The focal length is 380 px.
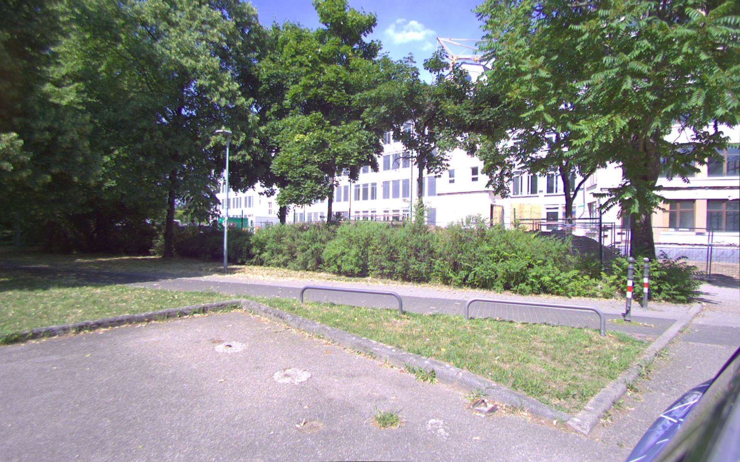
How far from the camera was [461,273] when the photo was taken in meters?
10.2

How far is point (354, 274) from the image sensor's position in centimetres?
1196

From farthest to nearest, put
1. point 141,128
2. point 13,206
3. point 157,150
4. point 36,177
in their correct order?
point 141,128 → point 157,150 → point 13,206 → point 36,177

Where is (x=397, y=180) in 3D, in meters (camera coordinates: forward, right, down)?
(56.33, 4.74, -6.56)

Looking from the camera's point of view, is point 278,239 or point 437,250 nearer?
point 437,250

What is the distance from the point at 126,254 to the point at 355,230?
13.3 m

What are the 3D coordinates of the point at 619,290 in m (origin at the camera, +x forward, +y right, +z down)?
(9.21, 6.13, 1.47)

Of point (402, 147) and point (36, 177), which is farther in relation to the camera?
point (402, 147)

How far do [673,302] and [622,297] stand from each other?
93 centimetres

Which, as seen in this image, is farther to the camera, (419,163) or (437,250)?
(419,163)

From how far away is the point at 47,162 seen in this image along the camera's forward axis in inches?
363

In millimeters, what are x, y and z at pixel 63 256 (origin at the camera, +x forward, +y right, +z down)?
(17339, -13688, 1295)

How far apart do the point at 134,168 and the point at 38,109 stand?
3.79 m

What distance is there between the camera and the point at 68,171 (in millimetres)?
9263

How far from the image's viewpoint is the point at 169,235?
53.1ft

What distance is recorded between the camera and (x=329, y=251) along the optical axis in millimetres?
11958

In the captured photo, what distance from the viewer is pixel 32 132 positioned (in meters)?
8.86

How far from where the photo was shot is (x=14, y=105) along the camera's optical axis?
8800 mm

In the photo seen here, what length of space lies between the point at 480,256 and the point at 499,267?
0.55 meters

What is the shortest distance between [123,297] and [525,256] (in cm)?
910

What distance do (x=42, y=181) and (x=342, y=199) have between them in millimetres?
56323

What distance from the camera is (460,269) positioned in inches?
409

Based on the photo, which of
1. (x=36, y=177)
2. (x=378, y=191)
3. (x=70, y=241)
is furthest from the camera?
(x=378, y=191)
